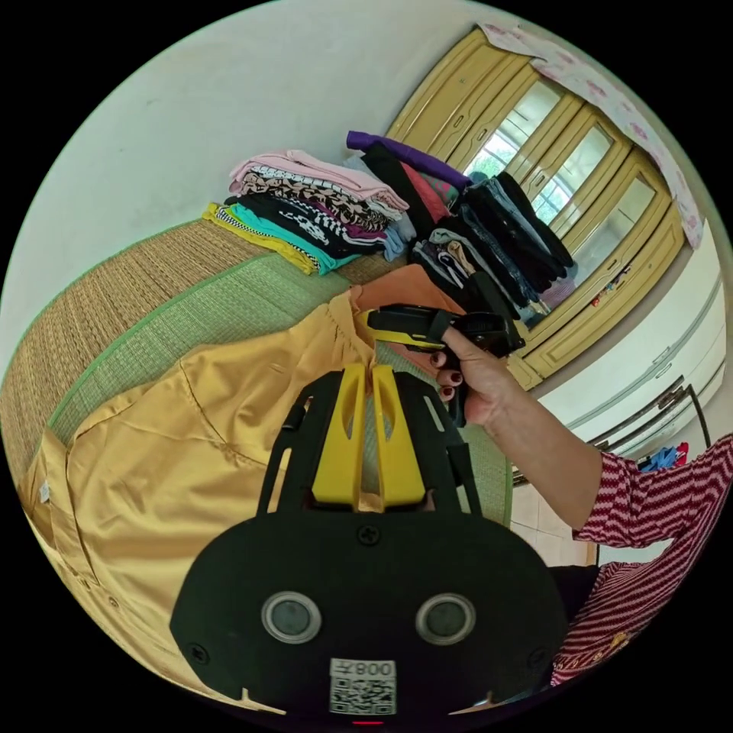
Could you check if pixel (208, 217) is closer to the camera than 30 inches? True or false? true
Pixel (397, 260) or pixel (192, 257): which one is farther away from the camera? pixel (397, 260)
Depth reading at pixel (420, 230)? approximately 23.3 inches
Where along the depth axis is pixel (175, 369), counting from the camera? approximately 7.1 inches
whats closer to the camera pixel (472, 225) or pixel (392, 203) pixel (392, 203)
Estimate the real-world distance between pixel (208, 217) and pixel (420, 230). approximately 24.1 inches
